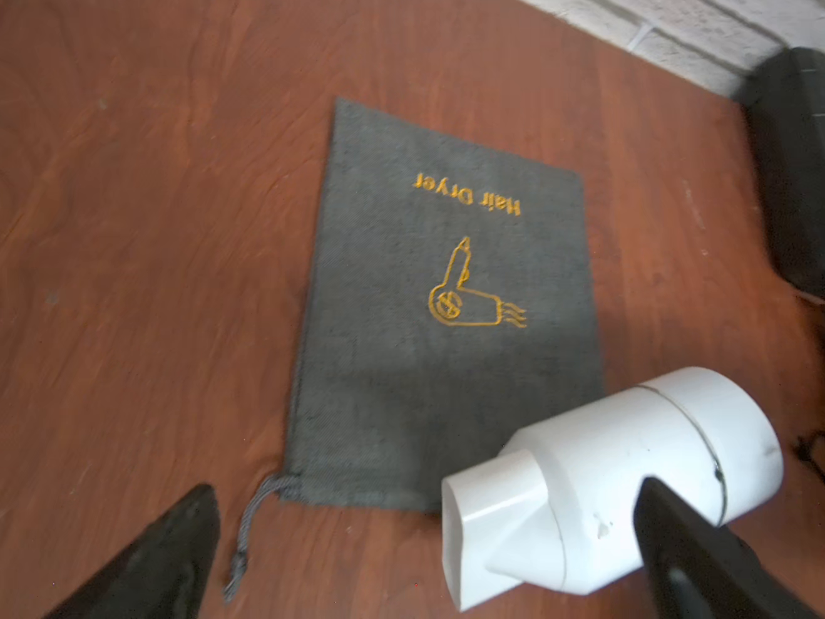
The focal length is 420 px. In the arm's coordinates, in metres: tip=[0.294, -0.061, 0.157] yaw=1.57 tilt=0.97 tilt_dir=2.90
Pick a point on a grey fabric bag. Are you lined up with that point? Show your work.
Grey fabric bag: at (450, 346)
Going straight down, the gripper lands at: (339, 486)
Error right in the image: about 0.064 m
Error up in the image: about 0.075 m
Image right, in the arm's axes = (cos(yaw), sin(yaw)) = (cos(1.57), sin(1.57)) = (0.001, 1.000)
Image up, in the arm's axes = (-sin(yaw), cos(yaw)) = (-1.000, 0.001)
Move = error right * image right + error up * image up = 0.064 * (0.001, 1.000) + 0.075 * (-1.000, 0.001) = (-0.075, 0.064) m
Goal = tip + move = (0.294, -0.061) + (-0.075, 0.064) = (0.219, 0.003) m
Length of the move = sqrt((-0.075)^2 + 0.064^2) = 0.099 m
Lined up (within 0.02 m)? 0.099 >= 0.02, so no
